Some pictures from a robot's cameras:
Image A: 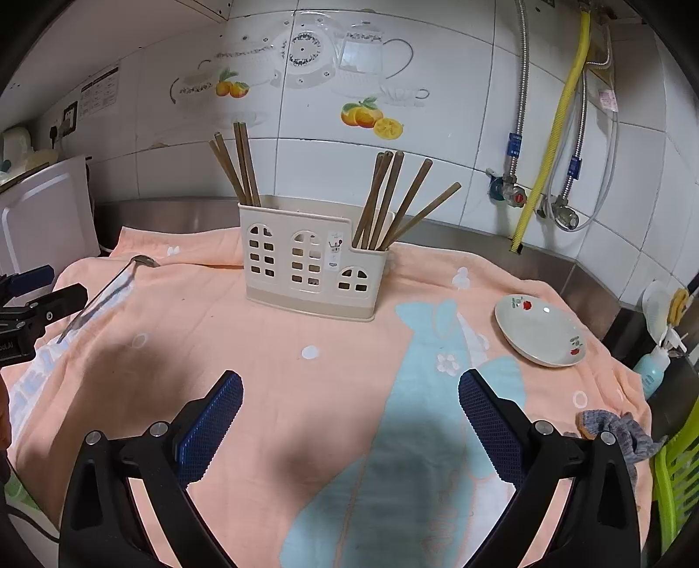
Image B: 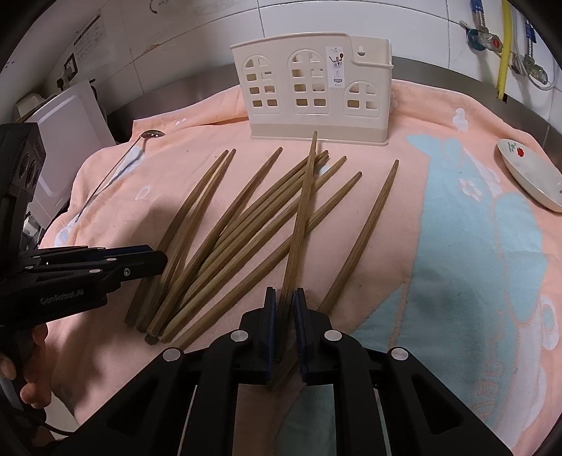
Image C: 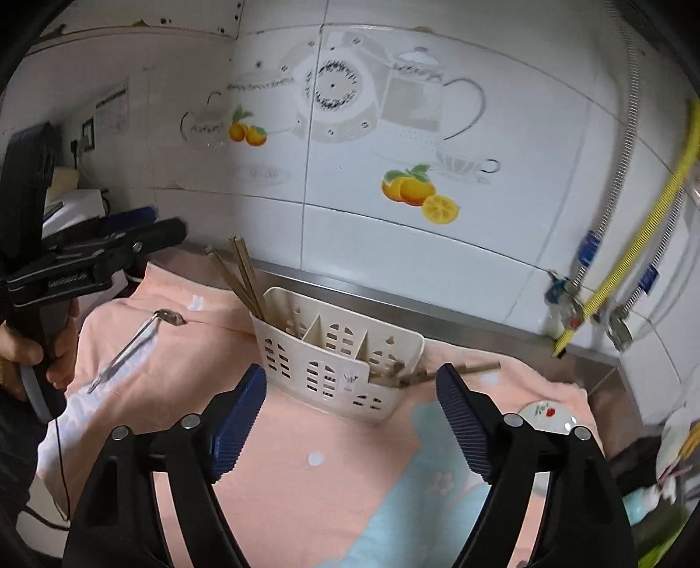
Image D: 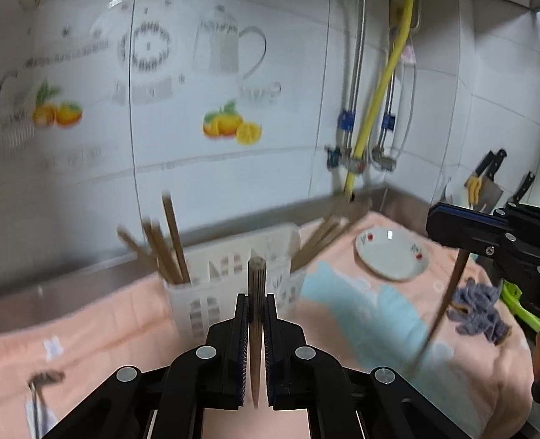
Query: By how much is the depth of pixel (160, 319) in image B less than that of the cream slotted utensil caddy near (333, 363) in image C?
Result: 155 mm
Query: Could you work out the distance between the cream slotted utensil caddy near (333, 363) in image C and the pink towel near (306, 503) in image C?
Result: 182 mm
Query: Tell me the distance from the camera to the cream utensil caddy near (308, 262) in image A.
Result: 327 mm
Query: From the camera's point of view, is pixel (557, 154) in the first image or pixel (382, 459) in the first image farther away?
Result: Pixel (557, 154) in the first image
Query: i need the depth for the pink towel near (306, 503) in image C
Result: 250 mm
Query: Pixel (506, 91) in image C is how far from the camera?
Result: 191 mm
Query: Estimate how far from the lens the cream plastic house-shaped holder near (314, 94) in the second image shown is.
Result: 220 mm
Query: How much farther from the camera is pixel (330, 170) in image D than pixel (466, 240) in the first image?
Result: 107 mm
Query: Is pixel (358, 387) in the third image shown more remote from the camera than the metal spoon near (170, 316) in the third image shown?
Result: Nope
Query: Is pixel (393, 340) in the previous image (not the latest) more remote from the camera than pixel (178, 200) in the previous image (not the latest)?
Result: Nope
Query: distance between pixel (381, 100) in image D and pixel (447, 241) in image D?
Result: 449 mm
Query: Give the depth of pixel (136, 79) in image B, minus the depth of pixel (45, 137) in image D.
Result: 157 mm
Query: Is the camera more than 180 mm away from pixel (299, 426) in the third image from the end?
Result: Nope
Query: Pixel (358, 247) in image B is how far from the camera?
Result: 142 mm
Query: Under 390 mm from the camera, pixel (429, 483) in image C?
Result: Yep
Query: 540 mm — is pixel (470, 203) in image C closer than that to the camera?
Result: Yep
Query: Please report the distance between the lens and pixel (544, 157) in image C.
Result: 220 mm
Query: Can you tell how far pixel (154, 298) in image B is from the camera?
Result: 130 mm
